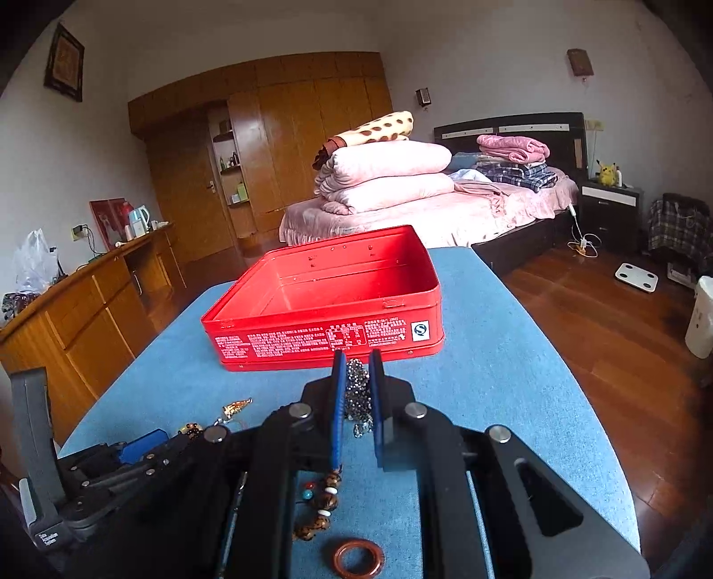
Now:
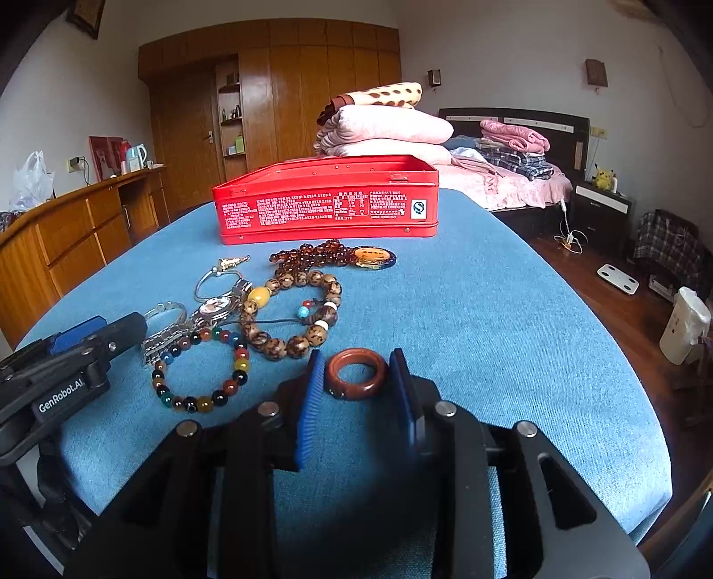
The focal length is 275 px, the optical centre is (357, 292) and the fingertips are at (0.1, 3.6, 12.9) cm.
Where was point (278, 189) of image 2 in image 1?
[266, 325]
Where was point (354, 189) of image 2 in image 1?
[347, 321]
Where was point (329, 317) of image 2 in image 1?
[330, 505]
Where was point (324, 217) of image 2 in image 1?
[320, 349]
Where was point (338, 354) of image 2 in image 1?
[340, 546]
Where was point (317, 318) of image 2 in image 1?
[319, 506]
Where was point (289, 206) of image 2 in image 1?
[282, 341]
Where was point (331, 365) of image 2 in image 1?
[334, 557]
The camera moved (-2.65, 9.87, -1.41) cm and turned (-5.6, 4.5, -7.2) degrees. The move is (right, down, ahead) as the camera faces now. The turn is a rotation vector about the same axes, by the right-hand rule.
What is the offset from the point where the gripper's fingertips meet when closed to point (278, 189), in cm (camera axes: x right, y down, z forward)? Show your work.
In image 1: (266, 325)
Lens distortion: too large to triangulate
Depth ≈ 25.6 cm
Right of the camera ≈ -8.0 cm
Down from the camera ≈ -10.4 cm
Offset = (right, down, depth) - fingertips = (-8.0, -10.4, 25.6) - (0.1, 3.6, 12.9) = (-8.1, -14.0, 12.7) cm
Between the fingers? no
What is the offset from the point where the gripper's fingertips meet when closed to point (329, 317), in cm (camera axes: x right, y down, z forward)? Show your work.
In image 1: (330, 505)
Lens distortion: too large to triangulate
Depth ≈ 15.1 cm
Right of the camera = (x - centre x) × depth / focal length = (329 - 357) × 15.1 / 275 = -1.5 cm
Down from the camera = (y - centre y) × depth / focal length = (317 - 292) × 15.1 / 275 = 1.4 cm
Offset = (right, down, depth) - fingertips = (-1.5, 1.4, 15.1) - (0.1, 3.6, 12.9) = (-1.6, -2.2, 2.2) cm
Between the fingers? no
